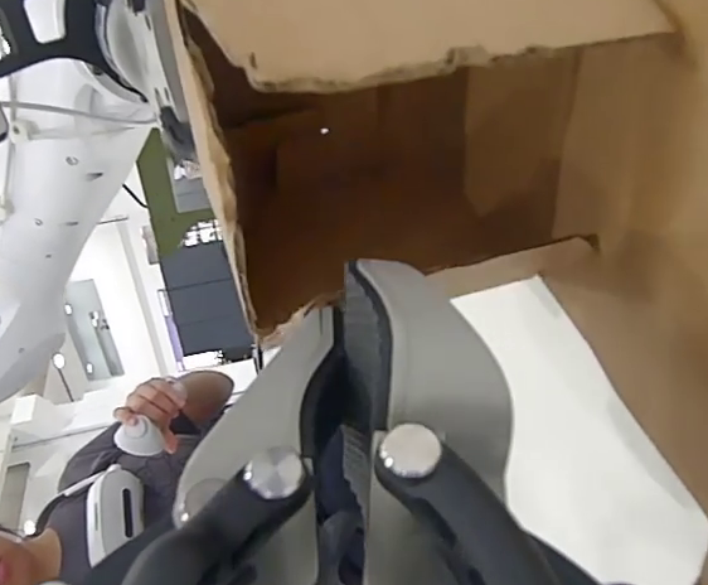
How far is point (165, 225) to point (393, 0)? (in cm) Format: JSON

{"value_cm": 108.5}

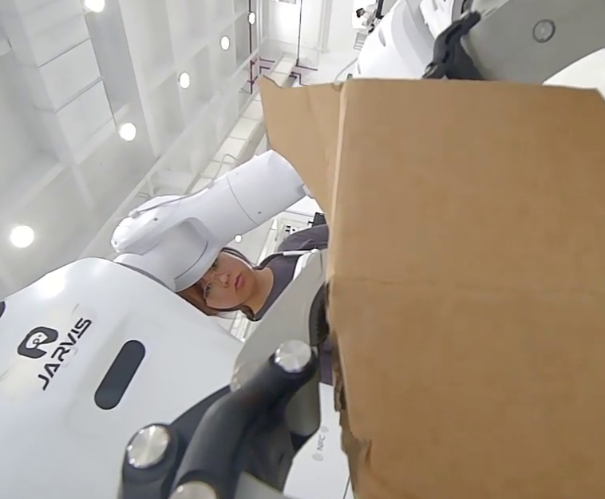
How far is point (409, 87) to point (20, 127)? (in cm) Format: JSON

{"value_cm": 535.1}

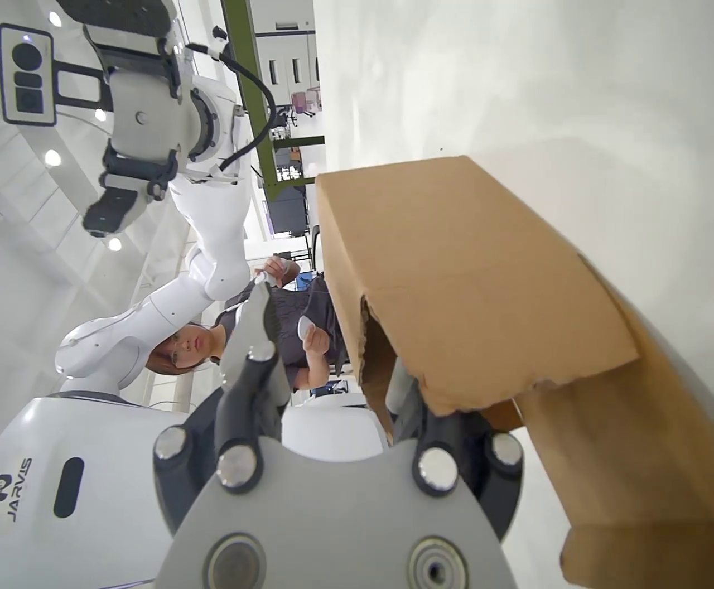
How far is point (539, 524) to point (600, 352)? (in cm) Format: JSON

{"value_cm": 13.2}

